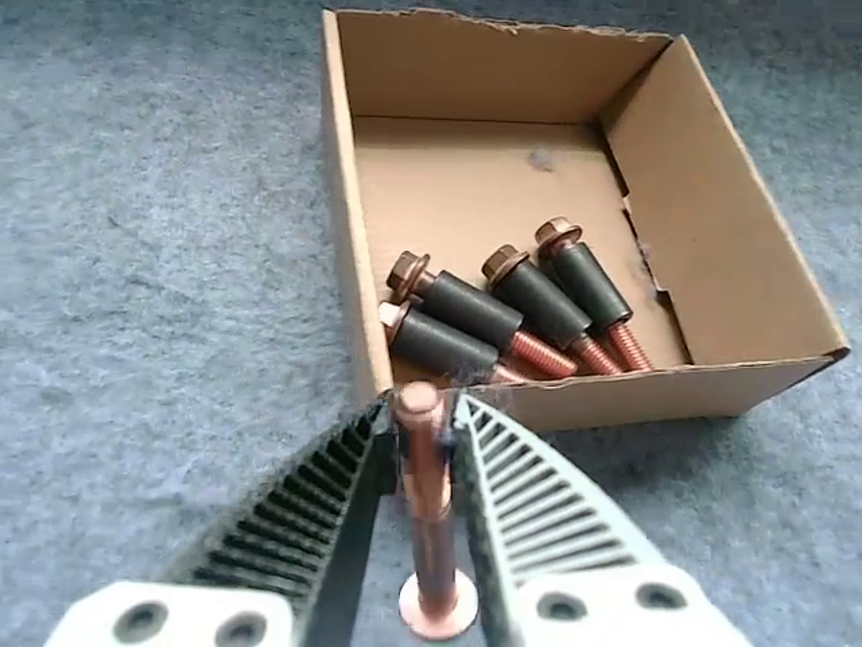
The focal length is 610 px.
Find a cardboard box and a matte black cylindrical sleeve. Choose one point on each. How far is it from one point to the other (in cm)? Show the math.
Cardboard box: pixel (472, 128), depth ≈ 27.8 cm
Matte black cylindrical sleeve: pixel (453, 302), depth ≈ 21.2 cm
Difference across the image ≈ 8.2 cm
Depth difference = 27.8 − 21.2 = 6.6 cm
Straight-line distance = √(difference across the image² + depth difference²) = √(8.2² + 6.6²) = 10.5 cm
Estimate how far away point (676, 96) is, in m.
0.257
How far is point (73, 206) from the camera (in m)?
0.223
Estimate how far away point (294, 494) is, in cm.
10.0
